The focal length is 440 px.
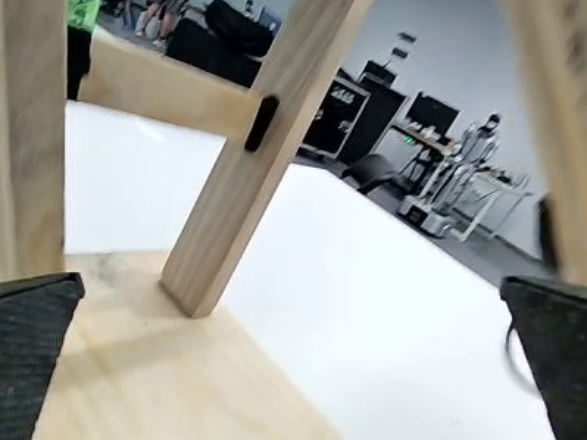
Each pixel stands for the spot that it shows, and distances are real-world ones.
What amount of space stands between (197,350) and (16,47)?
0.501ft

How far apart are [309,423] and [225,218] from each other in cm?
11.6

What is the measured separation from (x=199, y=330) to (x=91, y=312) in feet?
0.184

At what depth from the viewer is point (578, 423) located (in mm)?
69

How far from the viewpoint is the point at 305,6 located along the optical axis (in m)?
0.244

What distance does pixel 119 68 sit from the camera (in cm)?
16.8

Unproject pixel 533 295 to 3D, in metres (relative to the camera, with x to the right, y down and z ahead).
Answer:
(0.044, 0.014, 0.082)

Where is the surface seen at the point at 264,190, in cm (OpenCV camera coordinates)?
(-1.6, -1.6, 24.5)

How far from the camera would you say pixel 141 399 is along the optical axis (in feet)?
0.596

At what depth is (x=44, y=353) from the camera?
0.257 feet

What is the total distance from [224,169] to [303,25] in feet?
0.282

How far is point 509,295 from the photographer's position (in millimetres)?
91

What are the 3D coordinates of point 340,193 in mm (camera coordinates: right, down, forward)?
(82, -45, 784)

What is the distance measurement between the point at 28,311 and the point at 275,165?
17.9cm

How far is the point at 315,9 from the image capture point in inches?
9.51

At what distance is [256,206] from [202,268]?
0.046 metres

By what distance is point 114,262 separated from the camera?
25.9 centimetres

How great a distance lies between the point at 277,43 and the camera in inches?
9.81
